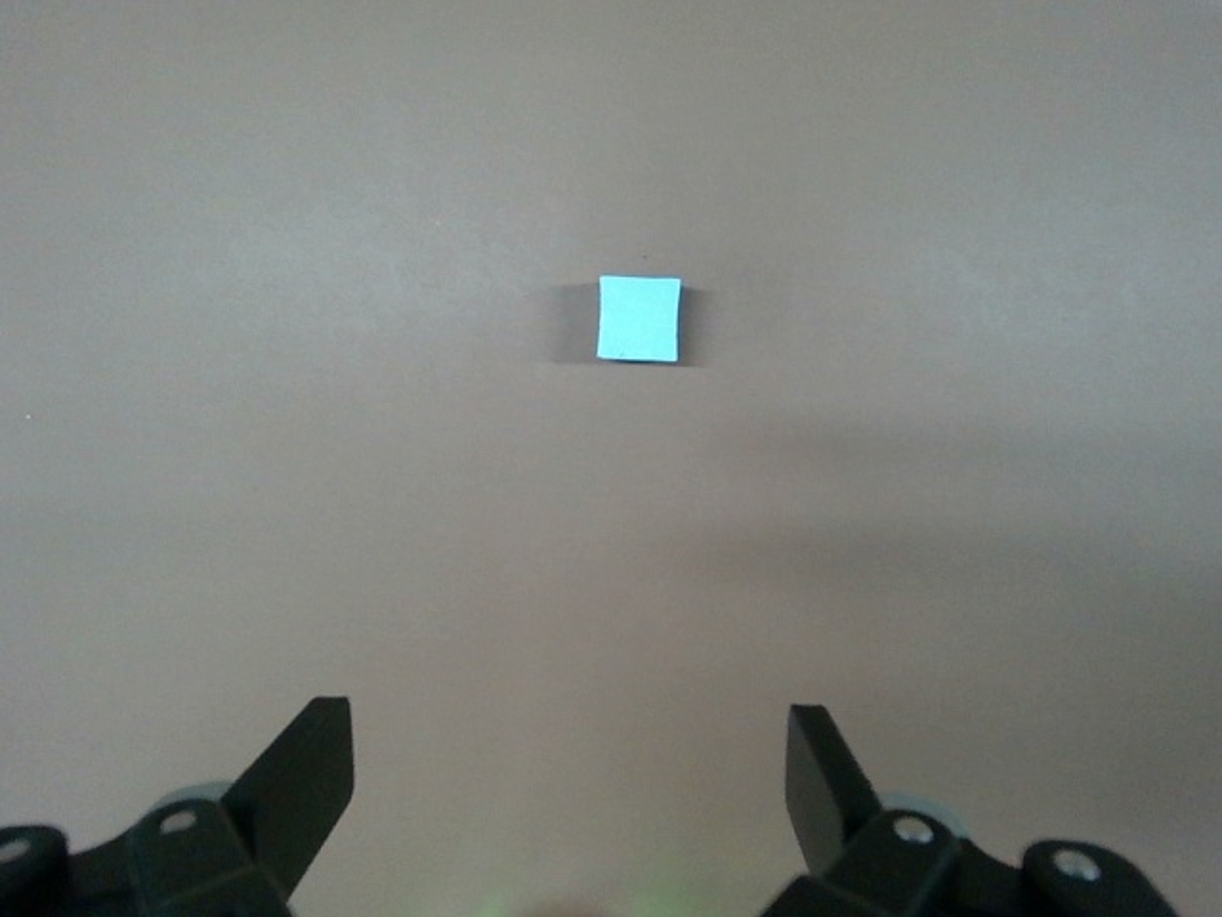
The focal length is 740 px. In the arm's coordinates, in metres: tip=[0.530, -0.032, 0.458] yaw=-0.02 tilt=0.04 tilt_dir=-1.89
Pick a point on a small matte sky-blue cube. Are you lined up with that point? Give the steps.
Small matte sky-blue cube: at (638, 306)
Where the gripper would land: (612, 469)
Offset right in the picture ≈ 0.022 m
Offset up in the picture ≈ 0.129 m
Picture right, in the arm's axes = (cos(yaw), sin(yaw)) = (cos(-0.02), sin(-0.02)) = (1.000, -0.020)
Picture up, in the arm's axes = (-sin(yaw), cos(yaw)) = (0.020, 1.000)
Move = offset right × picture right + offset up × picture up = 0.022 × (1.000, -0.020) + 0.129 × (0.020, 1.000) = (0.025, 0.129) m
Goal = tip + move = (0.530, -0.032) + (0.025, 0.129) = (0.555, 0.097) m
Length of the move = √(0.025² + 0.129²) = 0.131 m
Lined up (within 0.02 m)? 0.131 ≥ 0.02, so no
